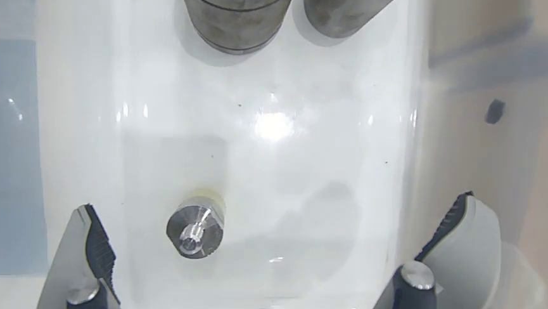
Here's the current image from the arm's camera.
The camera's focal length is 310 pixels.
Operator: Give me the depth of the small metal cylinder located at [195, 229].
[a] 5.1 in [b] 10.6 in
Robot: a
